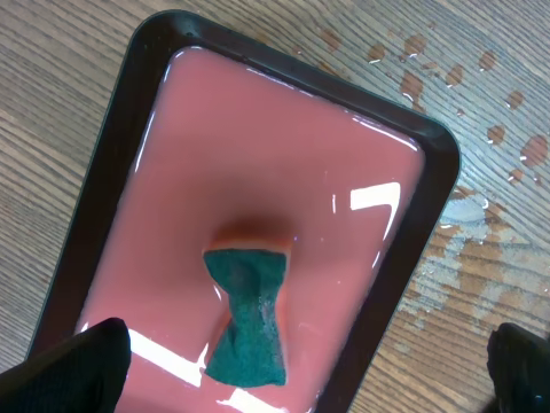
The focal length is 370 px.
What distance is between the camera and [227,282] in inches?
8.72

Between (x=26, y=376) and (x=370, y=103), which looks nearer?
(x=26, y=376)

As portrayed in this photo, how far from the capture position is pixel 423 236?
8.46 inches

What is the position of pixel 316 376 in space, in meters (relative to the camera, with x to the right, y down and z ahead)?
(0.030, 0.120, 0.259)

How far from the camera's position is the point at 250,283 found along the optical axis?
8.62 inches

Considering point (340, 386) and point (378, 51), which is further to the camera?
point (340, 386)

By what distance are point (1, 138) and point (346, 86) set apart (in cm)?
21.9

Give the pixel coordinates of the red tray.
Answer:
(287, 149)

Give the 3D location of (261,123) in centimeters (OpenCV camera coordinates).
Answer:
(-0.8, -5.2, 23.4)

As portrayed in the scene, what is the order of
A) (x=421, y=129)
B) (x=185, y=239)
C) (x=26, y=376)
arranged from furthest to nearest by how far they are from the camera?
(x=185, y=239) > (x=421, y=129) > (x=26, y=376)

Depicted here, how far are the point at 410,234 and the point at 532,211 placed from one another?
0.089m

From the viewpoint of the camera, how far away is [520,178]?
233 millimetres

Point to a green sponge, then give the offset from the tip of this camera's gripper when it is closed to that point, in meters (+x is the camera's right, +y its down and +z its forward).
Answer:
(249, 316), offset (-0.023, 0.031, 0.129)

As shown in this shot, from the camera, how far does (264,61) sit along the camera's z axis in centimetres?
22.1

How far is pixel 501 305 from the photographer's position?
246mm

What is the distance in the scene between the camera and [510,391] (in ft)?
0.267

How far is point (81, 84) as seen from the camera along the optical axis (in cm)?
24.3

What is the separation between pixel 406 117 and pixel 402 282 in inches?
4.06

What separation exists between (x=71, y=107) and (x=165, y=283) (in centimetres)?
12.6
